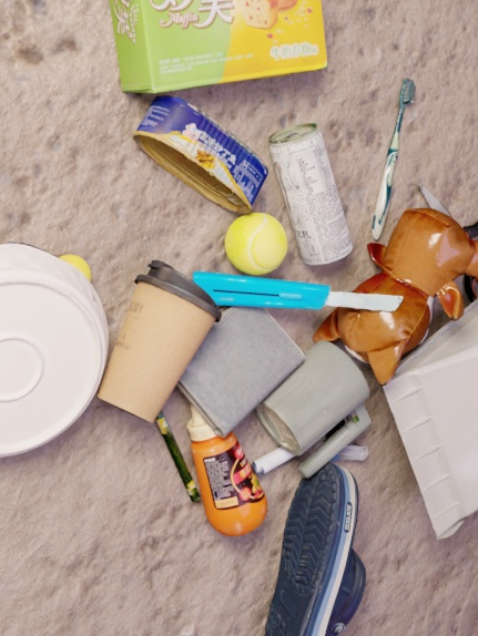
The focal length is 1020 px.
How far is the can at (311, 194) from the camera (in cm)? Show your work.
Edge pixels: (290, 126), (330, 264)
Physical size across the view ≈ 15.5 cm
Apparent size = √((330 − 290)² + (264 − 126)²) = 144 px
Distance = focal length × physical size / apparent size = 1020 × 15.5 / 144 = 109.8 cm
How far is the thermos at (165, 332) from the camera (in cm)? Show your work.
Edge pixels: (188, 277), (109, 404)
Physical size across the view ≈ 14.5 cm
Apparent size = √((188 − 109)² + (404 − 277)²) = 150 px
Distance = focal length × physical size / apparent size = 1020 × 14.5 / 150 = 98.6 cm
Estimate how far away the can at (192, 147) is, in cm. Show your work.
Edge pixels: (146, 112), (257, 195)
Physical size across the view ≈ 13.8 cm
Apparent size = √((257 − 146)² + (195 − 112)²) = 139 px
Distance = focal length × physical size / apparent size = 1020 × 13.8 / 139 = 101.3 cm
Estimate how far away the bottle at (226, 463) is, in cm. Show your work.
Edge pixels: (194, 406), (235, 536)
Physical size across the view ≈ 14.4 cm
Apparent size = √((235 − 194)² + (536 − 406)²) = 136 px
Distance = focal length × physical size / apparent size = 1020 × 14.4 / 136 = 108.0 cm
